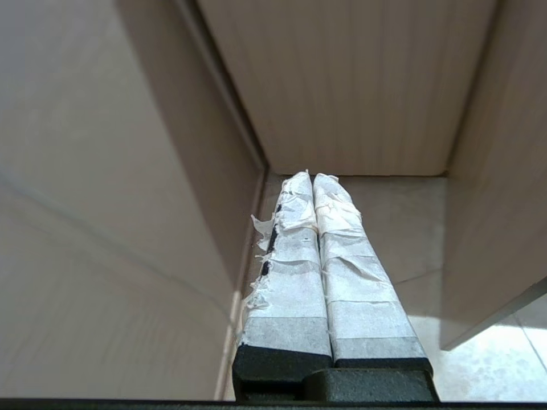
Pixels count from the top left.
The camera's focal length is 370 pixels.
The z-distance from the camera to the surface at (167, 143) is fifty-seven centimetres.
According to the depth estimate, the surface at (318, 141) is eighty-three centimetres from the camera.
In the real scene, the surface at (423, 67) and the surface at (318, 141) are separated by twenty-eight centimetres, point to point.
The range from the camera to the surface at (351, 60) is sixty-one centimetres.
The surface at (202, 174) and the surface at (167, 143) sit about twelve centimetres from each other.
